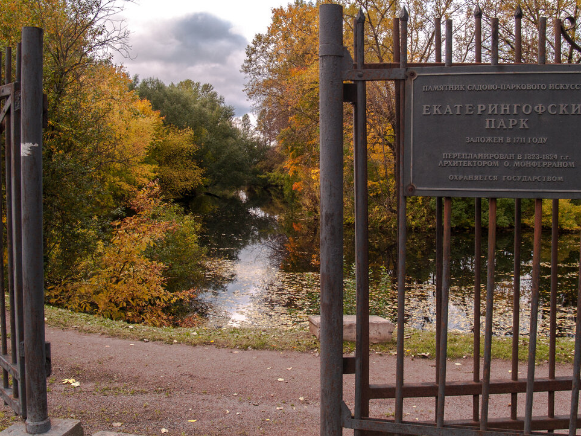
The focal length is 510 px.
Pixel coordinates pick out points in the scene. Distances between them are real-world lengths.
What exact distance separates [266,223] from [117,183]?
10709 millimetres

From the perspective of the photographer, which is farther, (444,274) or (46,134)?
(46,134)

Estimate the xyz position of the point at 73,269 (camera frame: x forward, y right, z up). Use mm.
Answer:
(13324, -5506, -1315)

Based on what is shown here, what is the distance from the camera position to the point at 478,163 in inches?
103

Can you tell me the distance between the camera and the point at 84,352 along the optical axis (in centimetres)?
650

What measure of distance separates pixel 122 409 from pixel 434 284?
1354cm

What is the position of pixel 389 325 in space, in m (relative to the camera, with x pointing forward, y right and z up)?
(7.25, 1.41, -1.53)

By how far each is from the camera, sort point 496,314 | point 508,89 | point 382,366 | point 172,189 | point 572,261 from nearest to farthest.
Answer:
point 508,89, point 382,366, point 496,314, point 572,261, point 172,189

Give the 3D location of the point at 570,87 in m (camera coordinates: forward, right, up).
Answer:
(2.53, 1.40, 0.66)

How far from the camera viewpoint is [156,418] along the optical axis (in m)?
4.43

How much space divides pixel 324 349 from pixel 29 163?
7.10 ft

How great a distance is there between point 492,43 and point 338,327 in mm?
1676

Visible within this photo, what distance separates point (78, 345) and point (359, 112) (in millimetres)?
5596

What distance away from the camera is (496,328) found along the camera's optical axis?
1131cm

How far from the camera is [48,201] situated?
12968 mm

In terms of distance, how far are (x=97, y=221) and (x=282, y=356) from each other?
8.92 meters

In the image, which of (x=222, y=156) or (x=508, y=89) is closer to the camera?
(x=508, y=89)

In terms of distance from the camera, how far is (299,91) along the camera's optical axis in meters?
24.9

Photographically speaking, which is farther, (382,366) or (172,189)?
(172,189)

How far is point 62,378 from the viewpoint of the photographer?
5.38 metres

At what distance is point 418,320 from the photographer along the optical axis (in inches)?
475

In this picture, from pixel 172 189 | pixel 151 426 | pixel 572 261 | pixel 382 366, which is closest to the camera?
pixel 151 426

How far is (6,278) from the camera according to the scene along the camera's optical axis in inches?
468
